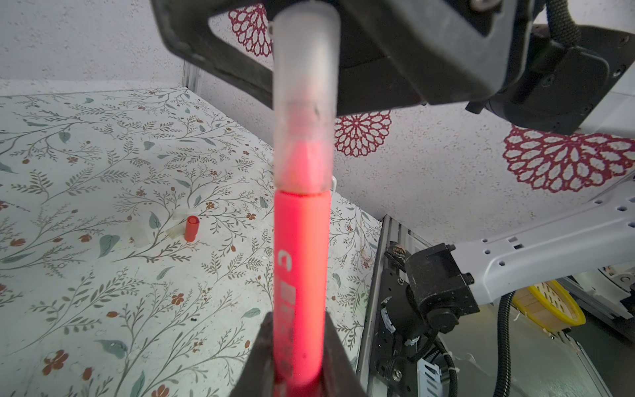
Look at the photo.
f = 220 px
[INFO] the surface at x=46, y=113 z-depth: 39.4 cm
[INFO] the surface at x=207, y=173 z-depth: 46.0 cm
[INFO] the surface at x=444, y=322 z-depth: 28.8 cm
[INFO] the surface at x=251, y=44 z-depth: 62.6 cm
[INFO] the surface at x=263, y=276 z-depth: 34.6 cm
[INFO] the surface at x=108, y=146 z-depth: 40.2 cm
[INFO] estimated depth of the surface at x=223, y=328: 27.5 cm
